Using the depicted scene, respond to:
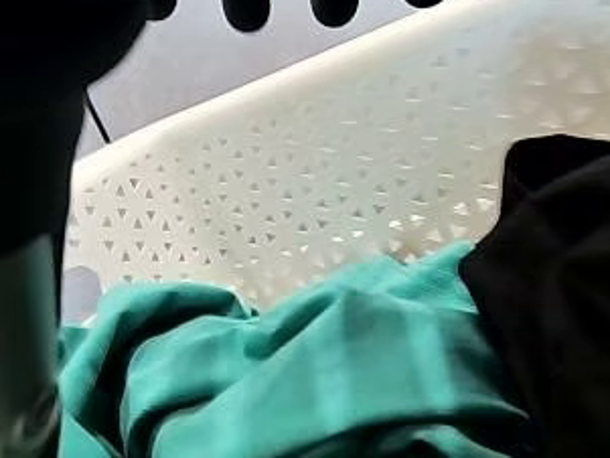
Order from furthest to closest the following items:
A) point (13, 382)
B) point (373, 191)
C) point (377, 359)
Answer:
point (373, 191) > point (377, 359) > point (13, 382)

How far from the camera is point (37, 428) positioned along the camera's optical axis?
77mm

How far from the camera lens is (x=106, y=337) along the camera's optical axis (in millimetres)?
171

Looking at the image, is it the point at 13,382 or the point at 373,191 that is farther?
the point at 373,191

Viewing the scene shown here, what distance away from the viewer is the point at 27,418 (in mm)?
74

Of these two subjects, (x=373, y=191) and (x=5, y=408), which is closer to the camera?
(x=5, y=408)

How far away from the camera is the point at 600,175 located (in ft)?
0.545

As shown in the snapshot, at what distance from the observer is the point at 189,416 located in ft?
0.475

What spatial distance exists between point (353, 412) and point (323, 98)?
0.128 meters

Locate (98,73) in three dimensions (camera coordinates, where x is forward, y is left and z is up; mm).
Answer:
(60, 20, 15)

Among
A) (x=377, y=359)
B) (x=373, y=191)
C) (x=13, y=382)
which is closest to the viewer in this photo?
(x=13, y=382)

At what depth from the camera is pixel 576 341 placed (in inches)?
5.48

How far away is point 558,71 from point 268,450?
0.155 meters

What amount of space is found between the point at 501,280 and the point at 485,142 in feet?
0.273

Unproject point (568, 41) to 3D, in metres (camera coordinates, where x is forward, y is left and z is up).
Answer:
(0.207, -0.085, 0.061)

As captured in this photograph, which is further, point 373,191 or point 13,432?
point 373,191

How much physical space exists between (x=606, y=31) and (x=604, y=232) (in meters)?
0.083

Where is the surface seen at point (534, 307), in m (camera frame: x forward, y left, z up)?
(0.152, -0.052, -0.017)

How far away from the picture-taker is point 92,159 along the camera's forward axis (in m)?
0.245

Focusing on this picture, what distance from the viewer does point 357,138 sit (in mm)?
241

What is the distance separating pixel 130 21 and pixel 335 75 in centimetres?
17.5

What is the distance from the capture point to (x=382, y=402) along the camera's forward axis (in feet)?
0.471
